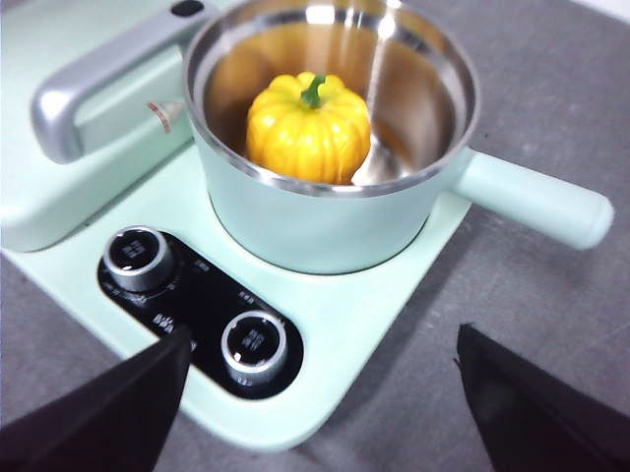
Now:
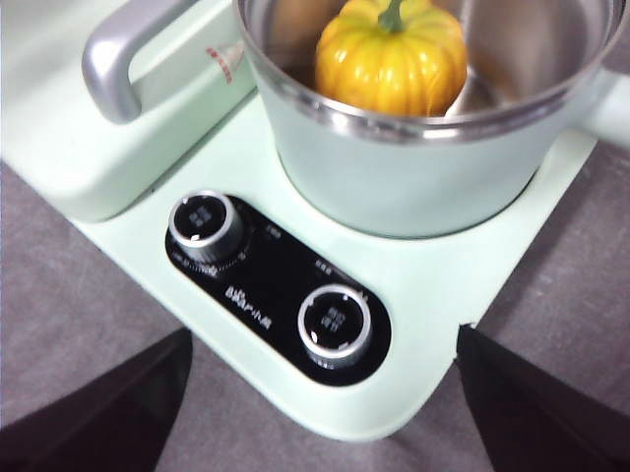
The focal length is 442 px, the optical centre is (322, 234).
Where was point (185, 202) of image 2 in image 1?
[121, 235]
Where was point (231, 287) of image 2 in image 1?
[160, 314]
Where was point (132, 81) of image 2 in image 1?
[76, 126]
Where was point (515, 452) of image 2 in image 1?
on the gripper
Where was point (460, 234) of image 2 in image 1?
[363, 271]
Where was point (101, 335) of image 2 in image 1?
[21, 365]
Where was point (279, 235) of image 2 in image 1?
[207, 268]
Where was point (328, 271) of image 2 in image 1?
[250, 301]
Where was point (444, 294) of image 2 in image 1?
[349, 321]
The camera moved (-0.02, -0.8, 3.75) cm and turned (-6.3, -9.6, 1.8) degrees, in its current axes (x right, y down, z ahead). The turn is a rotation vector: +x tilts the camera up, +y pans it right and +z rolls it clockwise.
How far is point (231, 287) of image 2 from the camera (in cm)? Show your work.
Match in image 1: (160, 314)
Lens distortion: small
Without the rotation = (160, 314) rotated by (6.3, 9.6, -1.8) degrees = (243, 266)
Parallax in y = 266 - 287 = -21 px
Pixels from centre = 266 - 234 = 32 px
Depth = (focal length × move down - pixels from centre × move ahead) / parallax = (442 × (-0.8) - 32 × 3.75) / (-21) = (-353.6 - 120) / (-21) = -473.6 / (-21) = 22.6 cm
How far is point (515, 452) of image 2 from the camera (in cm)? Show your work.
Match in image 1: it moves with the camera, so can't triangulate
Estimated depth ≈ 9.2 cm
